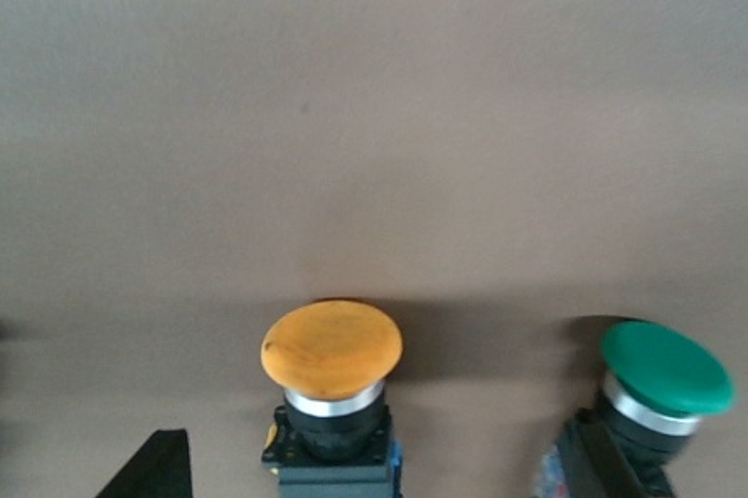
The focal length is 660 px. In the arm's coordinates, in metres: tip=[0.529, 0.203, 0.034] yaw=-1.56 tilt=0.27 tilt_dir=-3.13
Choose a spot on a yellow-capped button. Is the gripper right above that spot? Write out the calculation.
Yellow-capped button: at (325, 349)
Where the gripper would land: (390, 379)
Gap right in the image ≈ -0.017 m
Gap up in the image ≈ 0.013 m
Image right, in the arm's axes = (cos(yaw), sin(yaw)) = (cos(-1.56), sin(-1.56)) = (0.011, -1.000)
Image up, in the arm's axes = (-sin(yaw), cos(yaw)) = (1.000, 0.011)
Move = gap right × image right + gap up × image up = -0.017 × (0.011, -1.000) + 0.013 × (1.000, 0.011) = (0.013, 0.017) m
New position = tip + move = (0.529, 0.203) + (0.013, 0.017) = (0.542, 0.220) m
Distance to move = √(0.013² + 0.017²) = 0.021 m
Lined up (within 0.02 m)? 0.021 ≥ 0.02, so no
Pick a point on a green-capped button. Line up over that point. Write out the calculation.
Green-capped button: at (659, 364)
Where the gripper would land: (390, 379)
Gap right in the image ≈ 0.077 m
Gap up in the image ≈ 0.004 m
Image right, in the arm's axes = (cos(yaw), sin(yaw)) = (cos(-1.56), sin(-1.56)) = (0.011, -1.000)
Image up, in the arm's axes = (-sin(yaw), cos(yaw)) = (1.000, 0.011)
Move = gap right × image right + gap up × image up = 0.077 × (0.011, -1.000) + 0.004 × (1.000, 0.011) = (0.005, -0.077) m
New position = tip + move = (0.529, 0.203) + (0.005, -0.077) = (0.534, 0.126) m
Distance to move = √(0.005² + (-0.077)²) = 0.077 m
Lined up to begin with (within 0.02 m)? 0.077 ≥ 0.02, so no
